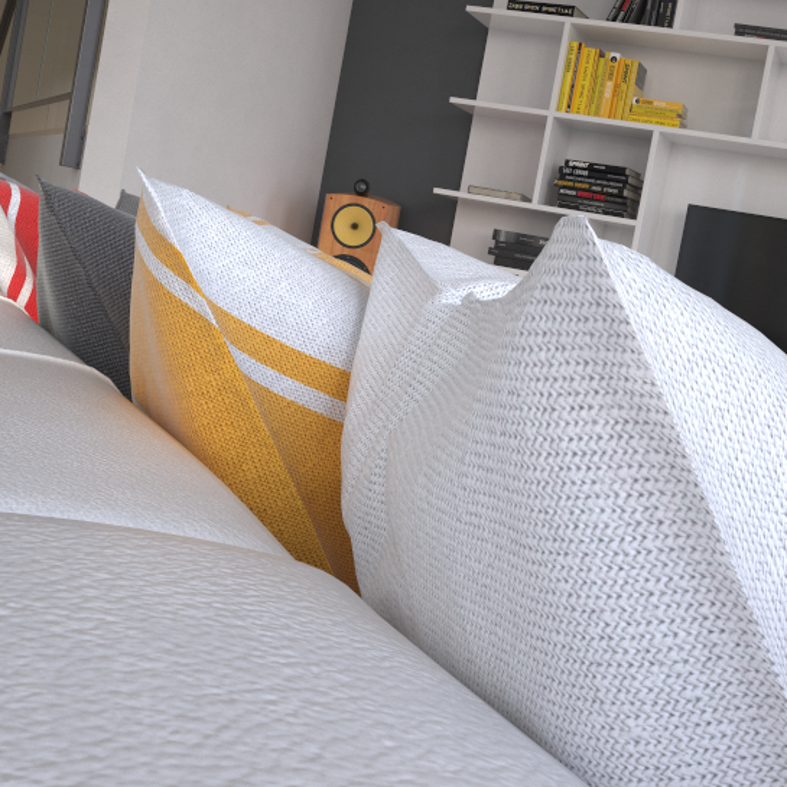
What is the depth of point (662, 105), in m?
4.762
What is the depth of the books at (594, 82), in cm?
485.6
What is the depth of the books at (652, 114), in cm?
475.2
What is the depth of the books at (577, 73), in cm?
486.9
